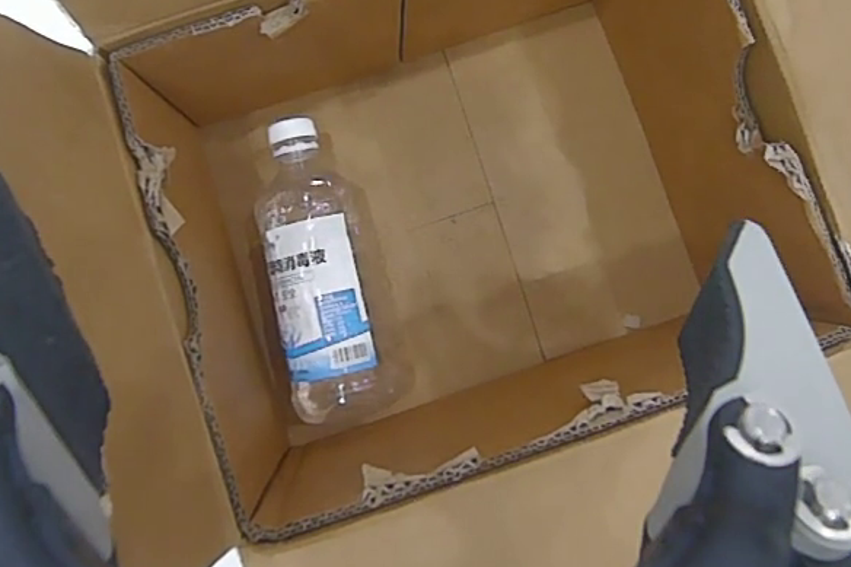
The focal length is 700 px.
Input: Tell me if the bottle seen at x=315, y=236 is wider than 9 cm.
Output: No.
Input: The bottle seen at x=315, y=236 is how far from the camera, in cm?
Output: 40.1
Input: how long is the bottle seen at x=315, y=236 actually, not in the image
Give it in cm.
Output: 18.0
